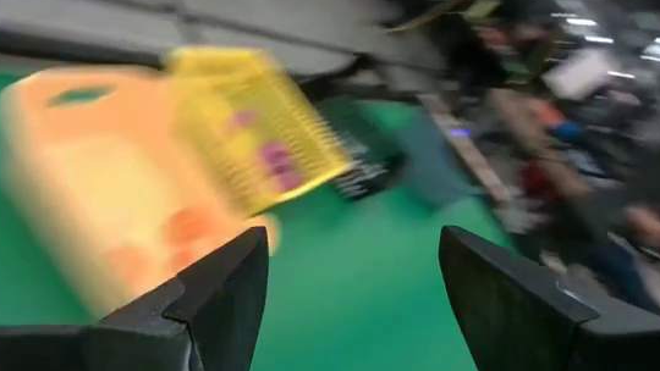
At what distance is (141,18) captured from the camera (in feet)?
5.600

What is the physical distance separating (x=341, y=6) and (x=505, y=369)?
4.215 m

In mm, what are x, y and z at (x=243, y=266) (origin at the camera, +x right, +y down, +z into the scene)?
(-18, 17, 81)

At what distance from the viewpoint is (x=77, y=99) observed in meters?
0.260

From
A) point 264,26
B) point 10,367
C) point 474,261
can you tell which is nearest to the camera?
point 10,367

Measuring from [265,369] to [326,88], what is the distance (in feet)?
1.152

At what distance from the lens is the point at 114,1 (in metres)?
1.649

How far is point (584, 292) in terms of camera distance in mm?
69

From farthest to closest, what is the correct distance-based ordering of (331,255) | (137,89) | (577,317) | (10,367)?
(331,255)
(137,89)
(577,317)
(10,367)

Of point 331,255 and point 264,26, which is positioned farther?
point 264,26

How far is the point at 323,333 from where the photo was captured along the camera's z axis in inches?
12.42

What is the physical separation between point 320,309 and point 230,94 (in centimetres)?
22.5

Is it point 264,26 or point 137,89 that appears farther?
point 264,26

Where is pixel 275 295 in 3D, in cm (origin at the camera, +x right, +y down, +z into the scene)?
(-4.2, 8.5, 30.6)

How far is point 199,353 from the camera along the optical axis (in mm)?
61

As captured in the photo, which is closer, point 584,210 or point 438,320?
point 438,320

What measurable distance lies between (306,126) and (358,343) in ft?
0.676

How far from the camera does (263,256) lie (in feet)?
0.320

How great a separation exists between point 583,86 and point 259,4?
2.045 m

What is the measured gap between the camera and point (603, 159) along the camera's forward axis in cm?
214.5

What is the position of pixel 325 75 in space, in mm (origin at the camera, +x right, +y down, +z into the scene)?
(-6, -139, 496)

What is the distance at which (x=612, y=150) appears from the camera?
220.5 cm

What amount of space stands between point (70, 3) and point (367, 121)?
1554 mm
